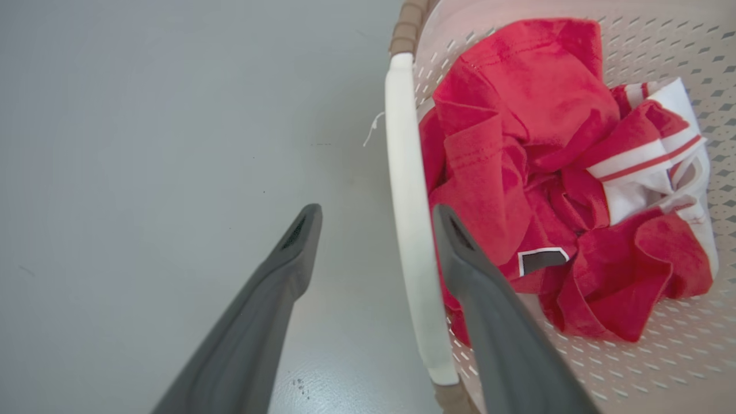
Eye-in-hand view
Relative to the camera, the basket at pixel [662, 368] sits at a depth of 14 centimetres.
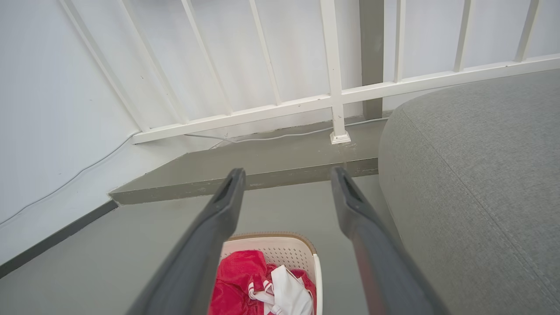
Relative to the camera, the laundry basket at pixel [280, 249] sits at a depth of 48 centimetres.
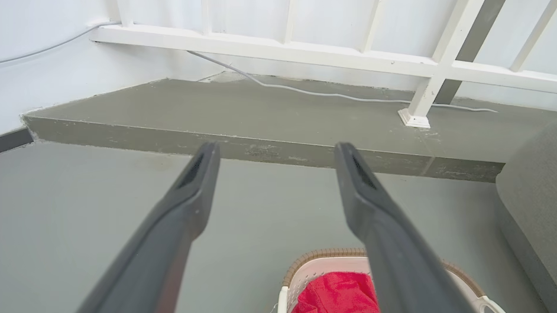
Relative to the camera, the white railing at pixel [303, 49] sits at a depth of 66 centimetres.
